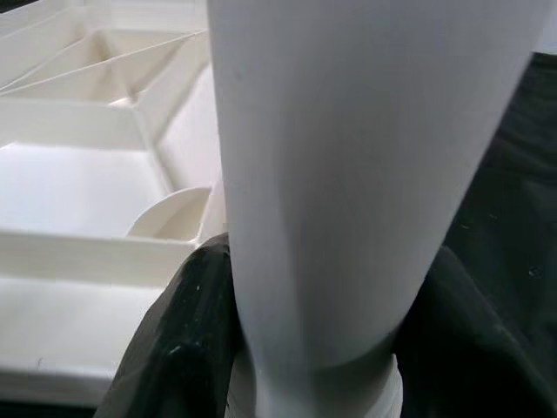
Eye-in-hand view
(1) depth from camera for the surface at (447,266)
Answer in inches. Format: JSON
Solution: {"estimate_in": 2.4}
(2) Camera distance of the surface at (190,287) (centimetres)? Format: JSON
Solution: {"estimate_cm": 6.1}
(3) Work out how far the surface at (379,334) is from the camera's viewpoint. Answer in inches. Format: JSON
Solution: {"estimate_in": 2.4}
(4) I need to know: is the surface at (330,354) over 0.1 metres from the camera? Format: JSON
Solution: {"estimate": false}
